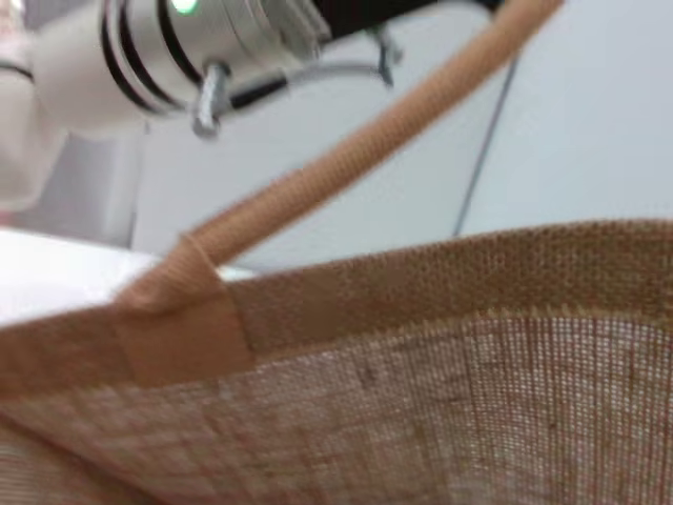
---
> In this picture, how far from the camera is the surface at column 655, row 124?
0.595 m from the camera.
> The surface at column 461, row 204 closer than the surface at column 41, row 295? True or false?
false
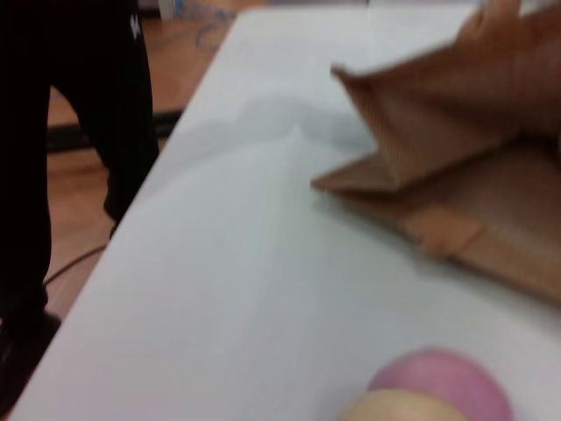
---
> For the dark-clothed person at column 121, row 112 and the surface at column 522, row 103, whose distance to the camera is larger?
That would be the dark-clothed person at column 121, row 112.
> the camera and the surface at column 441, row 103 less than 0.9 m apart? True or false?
true
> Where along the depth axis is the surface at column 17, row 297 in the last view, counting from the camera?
1.038 m from the camera.
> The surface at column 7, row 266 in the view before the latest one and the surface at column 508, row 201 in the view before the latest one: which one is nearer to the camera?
The surface at column 7, row 266 in the view before the latest one, it seems.
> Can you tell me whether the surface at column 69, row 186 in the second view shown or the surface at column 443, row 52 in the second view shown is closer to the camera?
The closer one is the surface at column 443, row 52 in the second view shown.
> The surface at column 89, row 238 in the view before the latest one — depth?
0.747 m from the camera.
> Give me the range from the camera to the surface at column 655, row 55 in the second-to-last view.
Maybe 0.604 m.
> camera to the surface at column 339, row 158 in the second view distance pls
Around 0.454 m.
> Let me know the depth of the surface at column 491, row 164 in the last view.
Estimated at 0.410 m.
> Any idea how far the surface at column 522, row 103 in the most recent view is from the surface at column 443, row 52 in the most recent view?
The distance is about 0.084 m.
